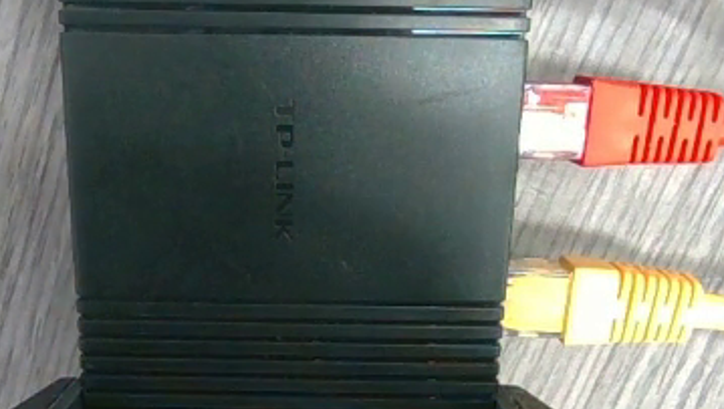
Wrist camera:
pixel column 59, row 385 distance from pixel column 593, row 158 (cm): 9.0
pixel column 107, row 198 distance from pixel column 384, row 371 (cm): 4.9
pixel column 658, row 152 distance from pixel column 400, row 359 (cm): 5.2
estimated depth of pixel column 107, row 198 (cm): 12.4
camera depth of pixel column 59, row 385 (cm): 13.2
